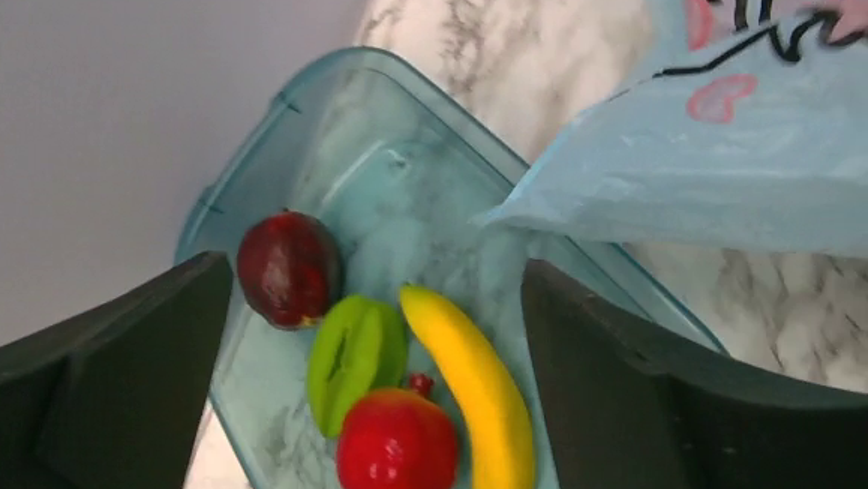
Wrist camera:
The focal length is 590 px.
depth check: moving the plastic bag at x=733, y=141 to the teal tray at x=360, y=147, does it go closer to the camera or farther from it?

Farther.

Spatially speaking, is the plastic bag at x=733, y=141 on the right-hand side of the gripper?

Yes.

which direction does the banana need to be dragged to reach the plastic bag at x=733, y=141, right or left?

Right.

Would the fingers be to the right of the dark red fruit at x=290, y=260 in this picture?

Yes.

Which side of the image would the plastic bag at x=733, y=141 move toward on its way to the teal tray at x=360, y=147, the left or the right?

Left.

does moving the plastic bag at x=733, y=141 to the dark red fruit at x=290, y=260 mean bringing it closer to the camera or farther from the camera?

Farther.

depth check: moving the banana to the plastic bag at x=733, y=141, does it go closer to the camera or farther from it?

Closer.

